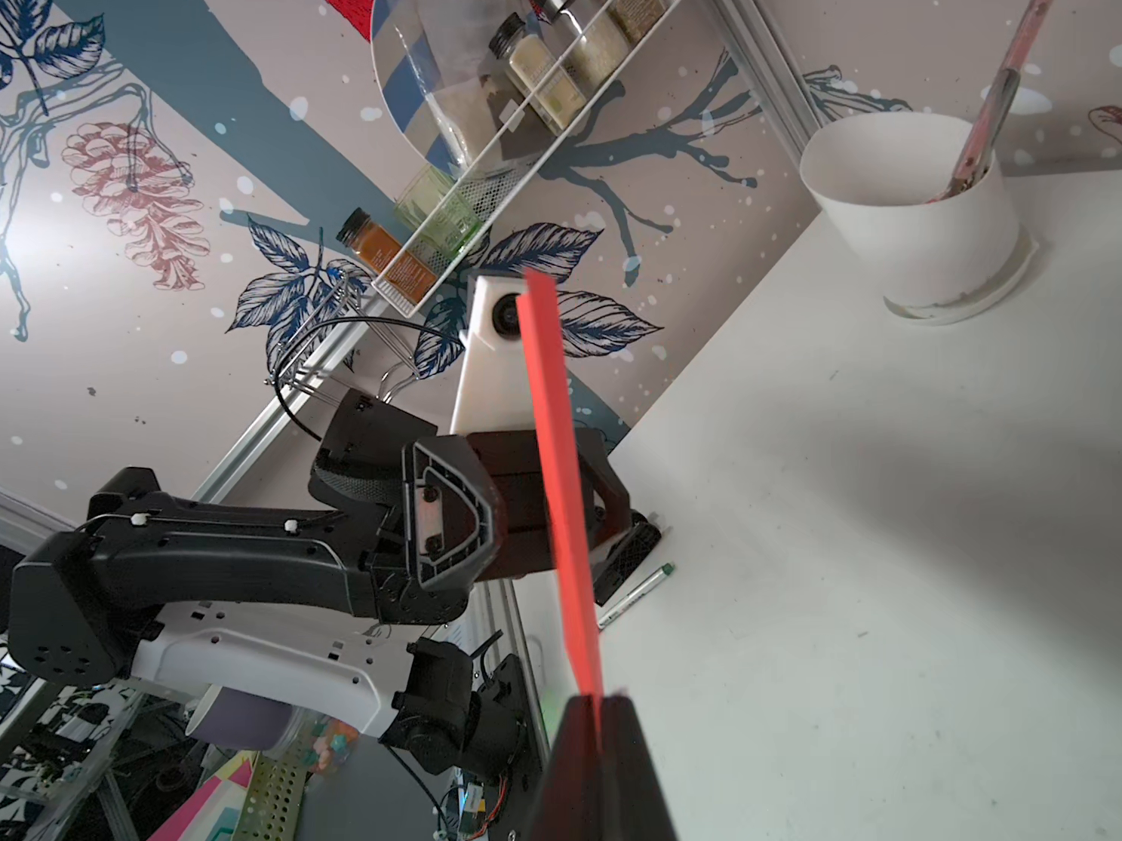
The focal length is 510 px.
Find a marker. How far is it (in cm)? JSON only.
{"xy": [665, 569], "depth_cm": 52.6}
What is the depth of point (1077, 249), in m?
0.416
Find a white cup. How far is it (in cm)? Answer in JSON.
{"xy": [942, 255], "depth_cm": 41.3}
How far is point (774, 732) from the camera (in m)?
0.367
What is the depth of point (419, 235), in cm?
55.0
